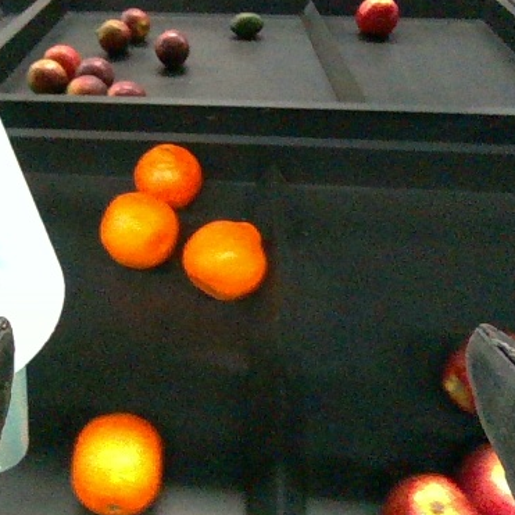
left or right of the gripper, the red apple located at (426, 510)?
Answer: right
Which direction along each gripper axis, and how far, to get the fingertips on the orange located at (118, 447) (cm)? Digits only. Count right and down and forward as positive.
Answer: -7.1, 31.8, 21.9
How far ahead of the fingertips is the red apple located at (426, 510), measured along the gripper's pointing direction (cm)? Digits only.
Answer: 16.6
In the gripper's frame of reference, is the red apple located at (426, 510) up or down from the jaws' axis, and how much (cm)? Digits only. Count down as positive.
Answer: 31.9
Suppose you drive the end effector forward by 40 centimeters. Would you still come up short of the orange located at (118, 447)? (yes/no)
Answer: No
